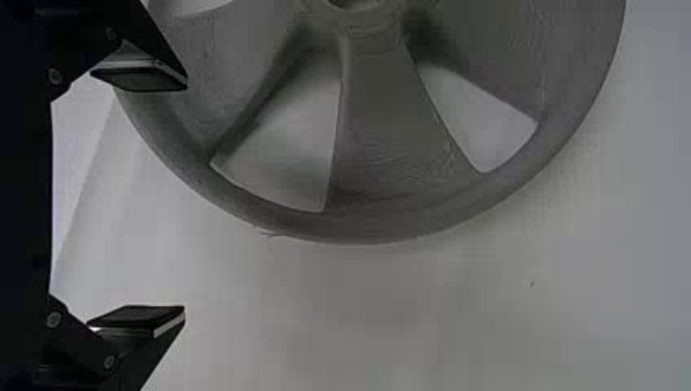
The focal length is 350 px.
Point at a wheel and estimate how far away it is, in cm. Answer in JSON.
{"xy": [532, 48], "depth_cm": 21.2}
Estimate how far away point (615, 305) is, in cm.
21.9
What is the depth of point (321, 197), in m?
0.227
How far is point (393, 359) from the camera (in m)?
0.222
